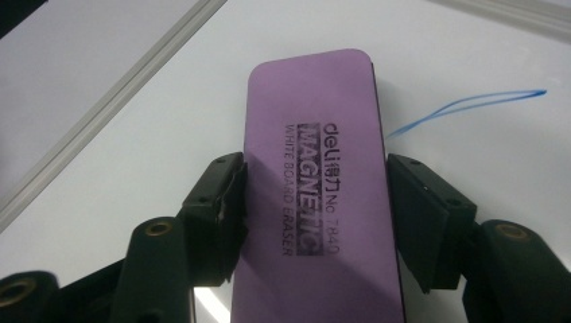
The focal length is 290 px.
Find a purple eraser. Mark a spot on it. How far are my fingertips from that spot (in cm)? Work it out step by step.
Where the fingertips would meet: pixel (308, 178), depth ≈ 11.2 cm
Purple eraser: pixel (315, 275), depth ≈ 7.7 cm
Forward = object depth - fingertip depth = 7.7 - 11.2 = -3.5 cm
Right of the fingertips ≈ -0.1 cm
Down from the fingertips ≈ 2.3 cm
Distance = sqrt(forward^2 + right^2 + down^2) = sqrt((-3.5)^2 + (-0.1)^2 + 2.3^2) = 4.2 cm
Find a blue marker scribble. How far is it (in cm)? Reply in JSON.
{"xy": [502, 97], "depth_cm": 12.3}
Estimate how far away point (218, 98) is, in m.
0.160
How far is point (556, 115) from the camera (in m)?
0.116
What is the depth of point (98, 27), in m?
0.229
